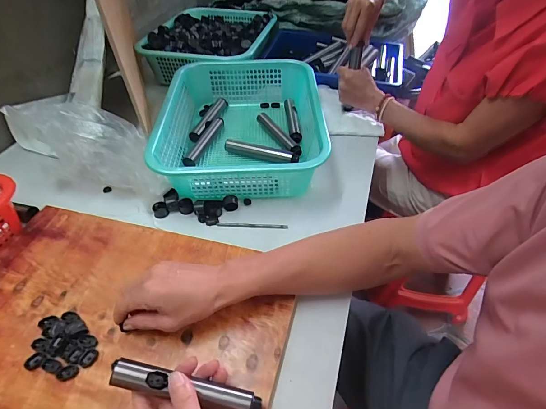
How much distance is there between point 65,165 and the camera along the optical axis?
0.561 metres

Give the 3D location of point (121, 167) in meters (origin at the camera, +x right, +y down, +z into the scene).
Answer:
(-0.256, -0.062, 0.562)

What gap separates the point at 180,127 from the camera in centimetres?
65.4

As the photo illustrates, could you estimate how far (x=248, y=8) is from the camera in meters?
0.871

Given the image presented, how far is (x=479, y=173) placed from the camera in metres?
0.656

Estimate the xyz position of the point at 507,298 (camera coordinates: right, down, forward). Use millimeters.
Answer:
(207, 83, 282)

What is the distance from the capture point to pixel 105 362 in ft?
1.279

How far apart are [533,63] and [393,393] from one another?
51.3cm

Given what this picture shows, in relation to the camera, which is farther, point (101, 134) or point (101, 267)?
point (101, 134)

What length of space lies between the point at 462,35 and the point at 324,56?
31.9 cm

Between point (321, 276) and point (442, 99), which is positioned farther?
point (442, 99)

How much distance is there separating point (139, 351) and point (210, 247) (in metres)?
0.165

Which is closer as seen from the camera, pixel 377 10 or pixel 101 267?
pixel 101 267

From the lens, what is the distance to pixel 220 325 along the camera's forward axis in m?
0.419

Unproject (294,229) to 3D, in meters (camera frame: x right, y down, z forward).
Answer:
(0.037, 0.043, 0.547)

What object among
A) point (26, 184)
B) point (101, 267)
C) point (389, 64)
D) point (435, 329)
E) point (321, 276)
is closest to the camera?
point (321, 276)

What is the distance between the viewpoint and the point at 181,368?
0.345 metres

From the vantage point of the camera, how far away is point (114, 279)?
1.536 feet

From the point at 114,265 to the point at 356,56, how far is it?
0.577m

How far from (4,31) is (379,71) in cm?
78.3

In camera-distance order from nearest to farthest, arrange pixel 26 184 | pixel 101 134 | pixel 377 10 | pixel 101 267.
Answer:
pixel 101 267 < pixel 101 134 < pixel 377 10 < pixel 26 184

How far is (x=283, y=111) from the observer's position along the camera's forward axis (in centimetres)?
76.4

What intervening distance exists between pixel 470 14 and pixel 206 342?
0.720 meters
